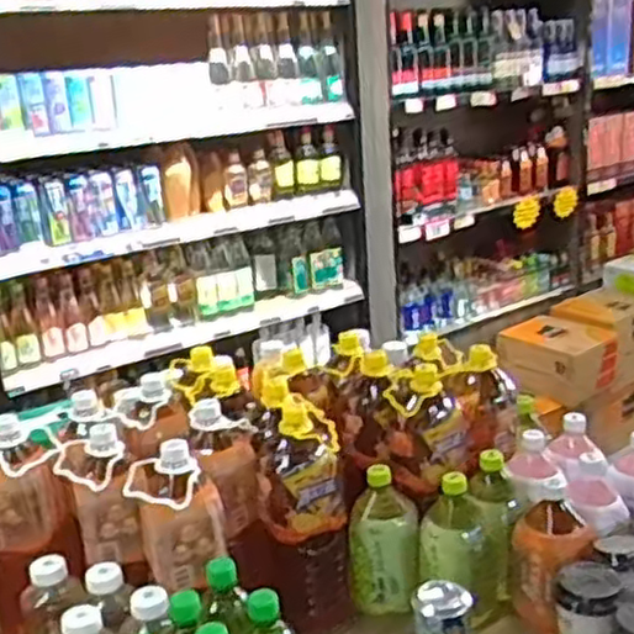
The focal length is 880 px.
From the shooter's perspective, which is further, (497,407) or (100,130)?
(100,130)

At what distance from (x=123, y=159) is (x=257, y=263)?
0.593m

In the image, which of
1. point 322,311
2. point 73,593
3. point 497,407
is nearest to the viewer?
point 73,593

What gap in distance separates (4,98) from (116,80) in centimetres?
30.4

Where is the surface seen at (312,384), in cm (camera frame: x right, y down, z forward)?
(-0.6, 10.2, 133.2)

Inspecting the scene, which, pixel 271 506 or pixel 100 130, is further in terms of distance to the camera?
pixel 100 130

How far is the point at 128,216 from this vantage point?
8.308ft

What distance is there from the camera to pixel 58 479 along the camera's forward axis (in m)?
1.118

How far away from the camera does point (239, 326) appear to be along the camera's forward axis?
283.9 centimetres

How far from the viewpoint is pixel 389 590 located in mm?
1184

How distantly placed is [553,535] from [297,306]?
1947 millimetres

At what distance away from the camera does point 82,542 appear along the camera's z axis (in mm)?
1112

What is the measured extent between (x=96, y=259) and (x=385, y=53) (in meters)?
1.069

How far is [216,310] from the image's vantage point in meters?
2.753

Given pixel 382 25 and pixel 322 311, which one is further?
pixel 322 311

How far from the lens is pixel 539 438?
121.4cm

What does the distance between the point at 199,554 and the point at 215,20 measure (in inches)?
72.98

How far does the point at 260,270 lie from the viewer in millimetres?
2906

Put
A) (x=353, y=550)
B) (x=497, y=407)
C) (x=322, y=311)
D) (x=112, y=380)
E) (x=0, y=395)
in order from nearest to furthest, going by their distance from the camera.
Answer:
(x=353, y=550), (x=497, y=407), (x=0, y=395), (x=112, y=380), (x=322, y=311)

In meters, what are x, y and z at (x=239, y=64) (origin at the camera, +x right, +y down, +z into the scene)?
(-0.220, -0.724, 2.601)

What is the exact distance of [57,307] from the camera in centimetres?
245.4

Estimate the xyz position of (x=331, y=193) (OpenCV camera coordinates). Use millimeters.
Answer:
(48, -404, 2915)

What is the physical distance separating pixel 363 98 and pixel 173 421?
5.947ft
